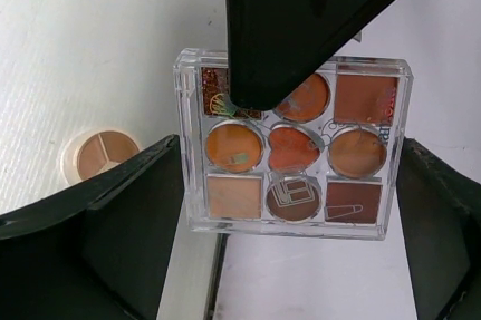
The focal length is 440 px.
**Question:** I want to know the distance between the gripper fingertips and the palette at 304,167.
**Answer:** 0.009 m

